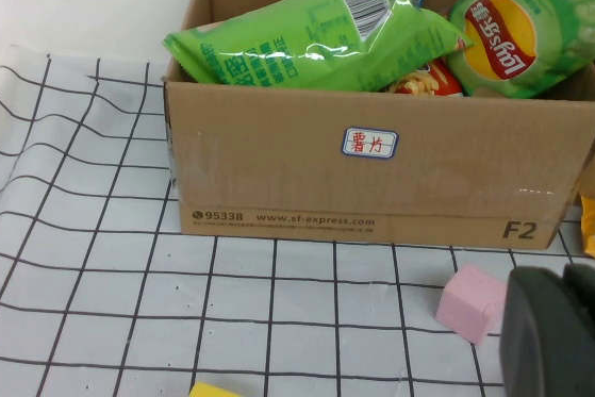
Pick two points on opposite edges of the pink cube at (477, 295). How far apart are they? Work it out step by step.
Actual size ≈ 4.8 cm
Edge pixels: (458, 334), (489, 274)
Size in the image = √((489 − 458)² + (334 − 274)²) = 68 px
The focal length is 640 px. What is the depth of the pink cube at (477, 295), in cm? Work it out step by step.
Distance = focal length × actual size / size in the image = 640 × 4.8 / 68 = 45.2 cm
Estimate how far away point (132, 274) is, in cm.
49.7
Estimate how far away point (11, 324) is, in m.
0.455
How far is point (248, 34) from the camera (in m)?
0.449
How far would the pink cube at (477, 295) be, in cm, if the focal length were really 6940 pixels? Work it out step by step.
Distance = focal length × actual size / size in the image = 6940 × 4.8 / 68 = 489.9 cm
